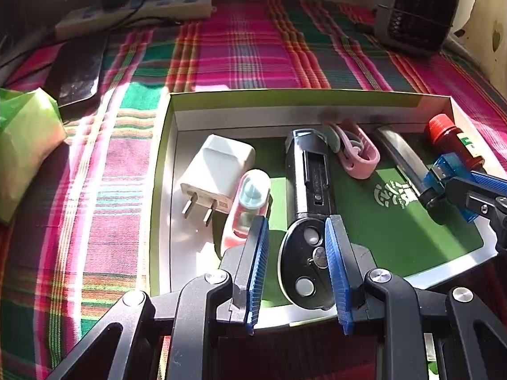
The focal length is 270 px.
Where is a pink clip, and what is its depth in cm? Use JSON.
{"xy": [361, 162], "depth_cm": 17.5}
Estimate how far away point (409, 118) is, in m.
0.231
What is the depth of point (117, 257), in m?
0.123
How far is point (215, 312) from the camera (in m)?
0.067
